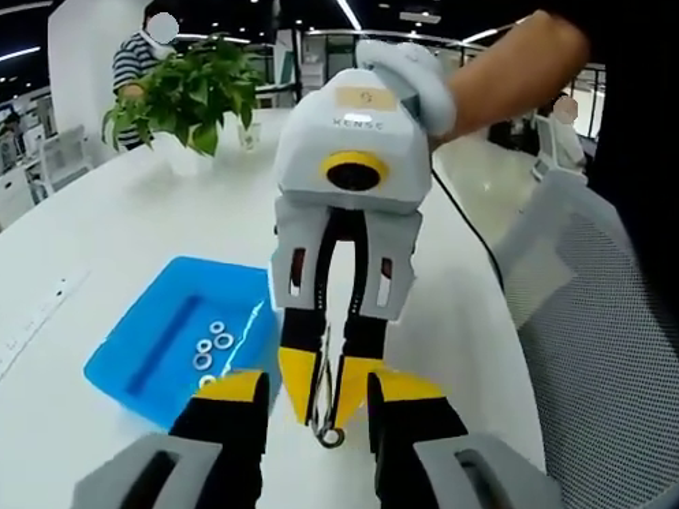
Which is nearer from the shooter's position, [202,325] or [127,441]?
[127,441]

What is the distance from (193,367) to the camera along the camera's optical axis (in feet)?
0.733

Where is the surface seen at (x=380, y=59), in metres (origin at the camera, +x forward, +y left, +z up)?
(0.111, -0.021, 0.089)

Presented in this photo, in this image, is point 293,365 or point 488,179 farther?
point 488,179

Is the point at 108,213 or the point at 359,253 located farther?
the point at 108,213

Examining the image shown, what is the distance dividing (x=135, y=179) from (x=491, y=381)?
872mm

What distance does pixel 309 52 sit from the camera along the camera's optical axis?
505.0 cm

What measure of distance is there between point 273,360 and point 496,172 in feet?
12.355

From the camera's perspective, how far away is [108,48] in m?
1.716

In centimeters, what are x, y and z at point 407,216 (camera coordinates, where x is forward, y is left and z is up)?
(15.9, -3.9, 2.1)

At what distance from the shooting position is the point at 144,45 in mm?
886

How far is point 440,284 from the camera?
1.106 ft

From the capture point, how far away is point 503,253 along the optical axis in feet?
1.225

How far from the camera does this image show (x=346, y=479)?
0.160m

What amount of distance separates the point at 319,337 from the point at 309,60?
21.458 ft

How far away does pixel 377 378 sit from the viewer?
10.4cm

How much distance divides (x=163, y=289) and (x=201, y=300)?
0.167ft
